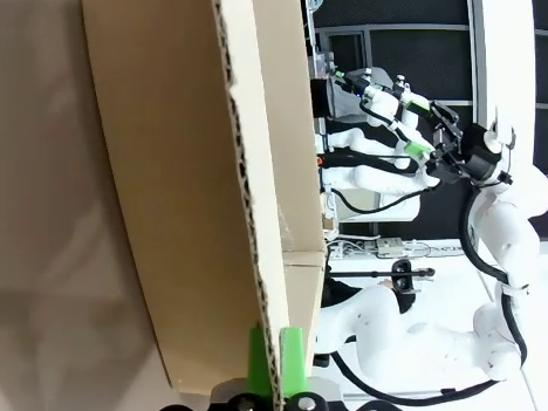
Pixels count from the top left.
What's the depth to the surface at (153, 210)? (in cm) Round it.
Its depth is about 22 cm.
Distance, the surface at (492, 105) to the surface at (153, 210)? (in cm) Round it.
It comes to 467 cm.
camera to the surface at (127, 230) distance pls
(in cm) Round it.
I'd estimate 24 cm.
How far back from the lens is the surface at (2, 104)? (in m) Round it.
It's 0.15 m away.
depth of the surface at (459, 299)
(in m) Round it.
Maybe 4.29 m.
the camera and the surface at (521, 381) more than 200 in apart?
no
